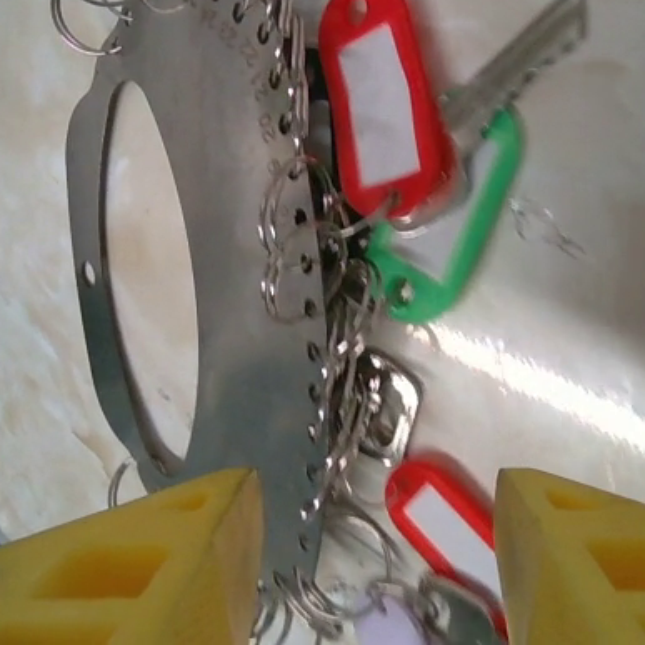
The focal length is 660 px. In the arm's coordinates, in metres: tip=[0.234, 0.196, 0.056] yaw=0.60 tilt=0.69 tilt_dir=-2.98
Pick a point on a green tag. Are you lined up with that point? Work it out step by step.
Green tag: pixel (452, 235)
Spot straight below the gripper: (516, 396)
Offset right in the picture ≈ -0.014 m
Offset up in the picture ≈ 0.031 m
Picture right, in the arm's axes = (cos(yaw), sin(yaw)) = (cos(0.60), sin(0.60)) = (0.825, 0.565)
Picture up, in the arm's axes = (-sin(yaw), cos(yaw)) = (-0.565, 0.825)
Move = offset right · picture right + offset up · picture up = -0.014 · (0.825, 0.565) + 0.031 · (-0.565, 0.825) = (-0.029, 0.018) m
New position = tip + move = (0.234, 0.196) + (-0.029, 0.018) = (0.205, 0.214) m
Length of the move = √((-0.029)² + 0.018²) = 0.034 m
Lined up (within 0.02 m)? 0.034 ≥ 0.02, so no
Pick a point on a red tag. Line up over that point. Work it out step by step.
Red tag: pixel (384, 95)
Spot straight below the gripper: (516, 396)
Offset right in the picture ≈ -0.026 m
Offset up in the picture ≈ 0.059 m
Picture right, in the arm's axes = (cos(yaw), sin(yaw)) = (cos(0.60), sin(0.60)) = (0.825, 0.565)
Picture up, in the arm's axes = (-sin(yaw), cos(yaw)) = (-0.565, 0.825)
Move = offset right · picture right + offset up · picture up = -0.026 · (0.825, 0.565) + 0.059 · (-0.565, 0.825) = (-0.055, 0.034) m
New position = tip + move = (0.234, 0.196) + (-0.055, 0.034) = (0.179, 0.230) m
Length of the move = √((-0.055)² + 0.034²) = 0.065 m
Lined up before the move (within 0.02 m)? 0.065 ≥ 0.02, so no
